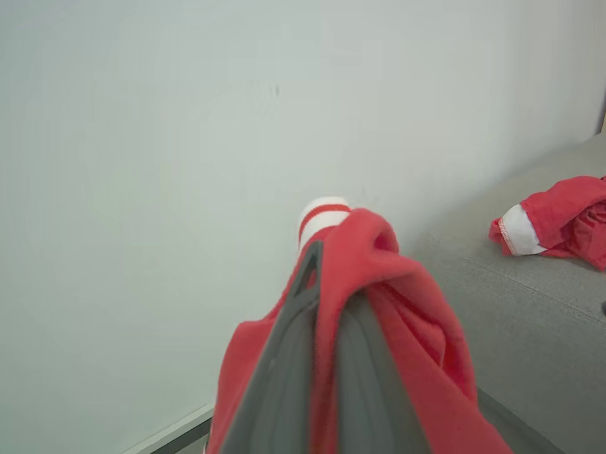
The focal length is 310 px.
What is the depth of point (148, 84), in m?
0.363
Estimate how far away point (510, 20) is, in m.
0.701
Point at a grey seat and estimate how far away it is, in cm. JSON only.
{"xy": [600, 389], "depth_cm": 35.7}
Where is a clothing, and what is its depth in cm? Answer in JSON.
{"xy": [583, 219], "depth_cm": 40.5}
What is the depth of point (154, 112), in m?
0.377
